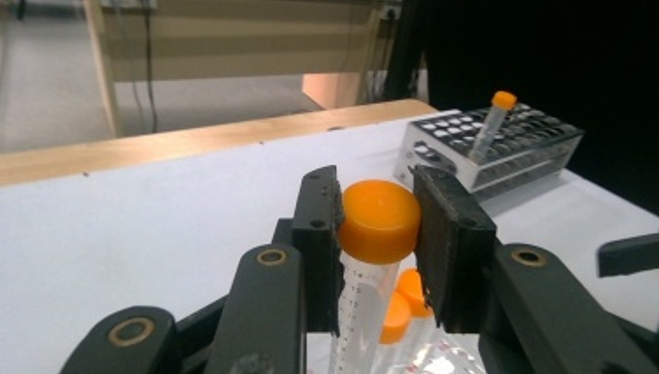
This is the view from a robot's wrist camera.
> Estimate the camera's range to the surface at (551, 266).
6.9 cm
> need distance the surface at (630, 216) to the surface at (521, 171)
16.8 cm
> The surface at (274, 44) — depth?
164.4 cm
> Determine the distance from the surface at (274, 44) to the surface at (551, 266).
171.7 cm
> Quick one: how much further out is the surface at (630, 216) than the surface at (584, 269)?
9.8 cm
